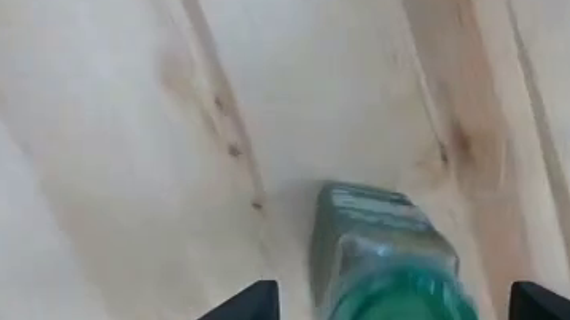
Q1. Does the extended centerline of the gripper come within 3 cm of the green-topped jar? (Y/N)
A1. Y

Q2. How far forward is the green-topped jar, measured from the fingertips along where the gripper points?
A2. The green-topped jar: 2.4 cm.

